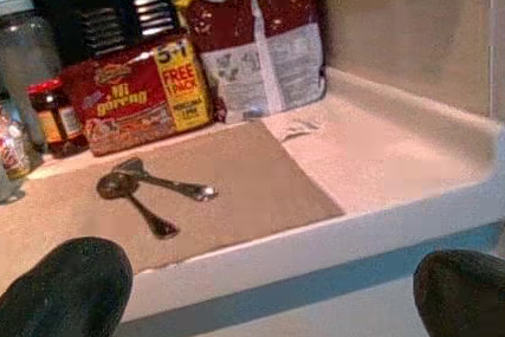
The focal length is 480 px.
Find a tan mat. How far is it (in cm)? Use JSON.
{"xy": [251, 193], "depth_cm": 41.8}
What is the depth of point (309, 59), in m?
0.626
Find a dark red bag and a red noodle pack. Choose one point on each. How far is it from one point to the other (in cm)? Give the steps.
Dark red bag: at (258, 44), depth: about 61.2 cm
Red noodle pack: at (131, 91), depth: about 63.7 cm
Offset in the image plane: about 17.5 cm
Depth offset = 63.7 - 61.2 = 2.5 cm
Distance = sqrt(offset in the image plane^2 + depth offset^2) = sqrt(17.5^2 + 2.5^2) = 17.7 cm
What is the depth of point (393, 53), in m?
0.473
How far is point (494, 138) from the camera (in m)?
0.331
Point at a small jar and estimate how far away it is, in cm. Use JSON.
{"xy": [49, 117], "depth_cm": 69.3}
